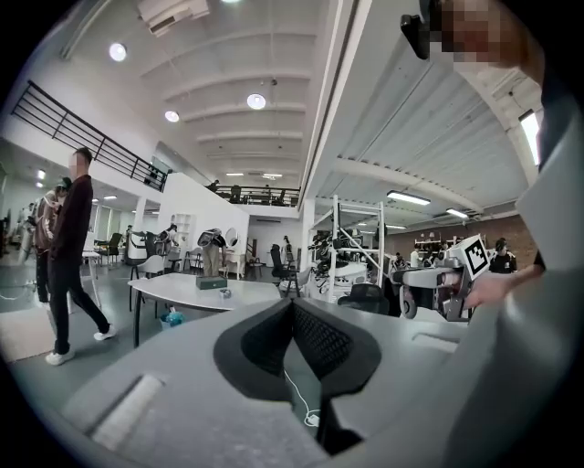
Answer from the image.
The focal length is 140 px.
[request] Tell me how far it is between point (382, 209) and point (378, 158). I need it in metres. Answer in JSON.
[reply] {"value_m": 1.19}
[request] how far away is point (322, 200) from point (191, 239)
I need it in metres. Answer in JSON.
[reply] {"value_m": 4.82}
[request] Does point (201, 179) or point (322, 200) sit farther from the camera? Answer in JSON.
[reply] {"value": "point (201, 179)"}
[request] From where this photo was taken, how far away is point (191, 239) in metres? Answer in JSON.
[reply] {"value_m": 4.35}
